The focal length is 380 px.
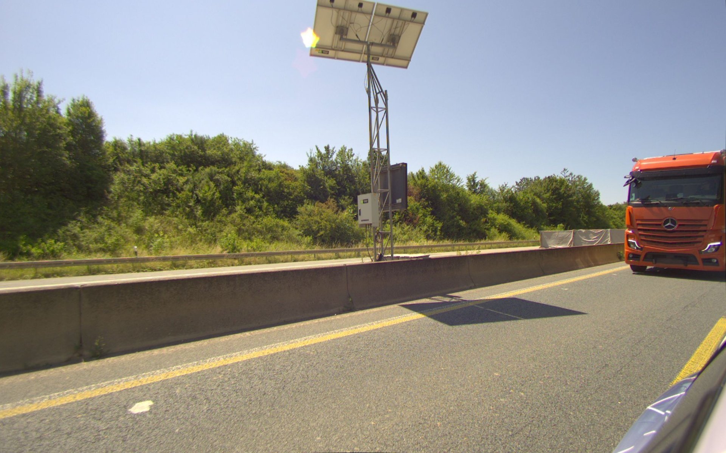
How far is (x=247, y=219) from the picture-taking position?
1222 inches

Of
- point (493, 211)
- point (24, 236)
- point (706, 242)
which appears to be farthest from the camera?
point (493, 211)

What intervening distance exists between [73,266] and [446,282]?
64.2 ft

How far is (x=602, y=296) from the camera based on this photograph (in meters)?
7.99

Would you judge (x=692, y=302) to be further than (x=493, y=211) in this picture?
No

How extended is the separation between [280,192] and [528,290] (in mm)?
29939

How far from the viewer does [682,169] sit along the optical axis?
11.4 metres

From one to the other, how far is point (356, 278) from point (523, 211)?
61047 millimetres

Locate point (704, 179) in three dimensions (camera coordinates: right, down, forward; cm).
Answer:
(1147, -135, 1244)

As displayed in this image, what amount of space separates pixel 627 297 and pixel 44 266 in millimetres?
22899

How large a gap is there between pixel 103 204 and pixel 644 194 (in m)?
30.8

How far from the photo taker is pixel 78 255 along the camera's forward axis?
21.7m

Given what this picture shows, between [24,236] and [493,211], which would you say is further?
[493,211]

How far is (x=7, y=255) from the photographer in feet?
64.6

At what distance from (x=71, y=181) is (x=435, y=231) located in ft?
115

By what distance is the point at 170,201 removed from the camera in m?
29.5

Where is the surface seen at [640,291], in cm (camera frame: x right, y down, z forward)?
(643, 154, 854)

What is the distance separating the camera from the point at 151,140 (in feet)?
109

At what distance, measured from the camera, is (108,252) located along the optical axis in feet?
76.0

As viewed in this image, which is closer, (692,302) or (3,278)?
(692,302)

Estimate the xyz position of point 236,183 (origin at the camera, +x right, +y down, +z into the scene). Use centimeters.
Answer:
(-1129, -344, 3487)

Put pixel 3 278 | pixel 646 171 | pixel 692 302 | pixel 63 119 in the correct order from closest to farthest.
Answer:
pixel 692 302 → pixel 646 171 → pixel 3 278 → pixel 63 119

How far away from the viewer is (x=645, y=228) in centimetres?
1208
